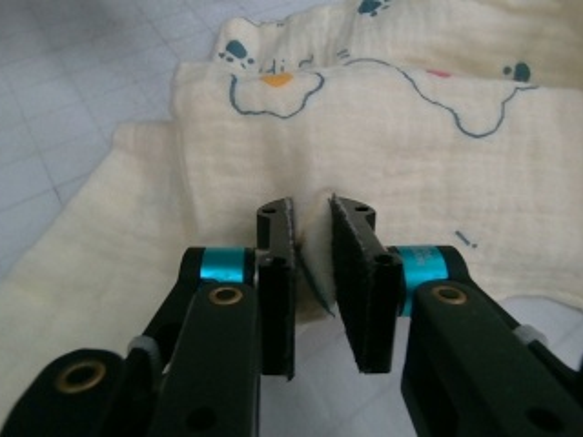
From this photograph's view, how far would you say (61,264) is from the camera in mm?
124

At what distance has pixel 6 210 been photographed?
13.3 centimetres

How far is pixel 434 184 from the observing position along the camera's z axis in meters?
0.12

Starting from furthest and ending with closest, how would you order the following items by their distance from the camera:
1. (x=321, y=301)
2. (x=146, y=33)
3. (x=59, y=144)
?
(x=146, y=33) > (x=59, y=144) > (x=321, y=301)

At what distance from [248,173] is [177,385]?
0.08 meters

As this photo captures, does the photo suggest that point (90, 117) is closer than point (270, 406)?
No

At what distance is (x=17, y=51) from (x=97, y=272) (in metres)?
0.12

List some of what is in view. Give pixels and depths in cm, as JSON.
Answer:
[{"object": "cloth", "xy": [449, 144], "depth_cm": 12.5}]

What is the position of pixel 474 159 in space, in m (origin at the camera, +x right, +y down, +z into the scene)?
(0.057, -0.019, 0.126)

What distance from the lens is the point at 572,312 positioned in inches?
5.18

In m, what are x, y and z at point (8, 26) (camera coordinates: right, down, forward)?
(-0.138, -0.094, 0.185)

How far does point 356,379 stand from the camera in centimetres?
11.6

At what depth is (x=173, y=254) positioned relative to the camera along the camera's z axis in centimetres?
11.9

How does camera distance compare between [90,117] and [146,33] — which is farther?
[146,33]

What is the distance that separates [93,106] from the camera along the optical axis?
162 millimetres

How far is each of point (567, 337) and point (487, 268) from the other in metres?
0.04

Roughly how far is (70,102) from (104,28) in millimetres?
53

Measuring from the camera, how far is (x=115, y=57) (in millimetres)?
180
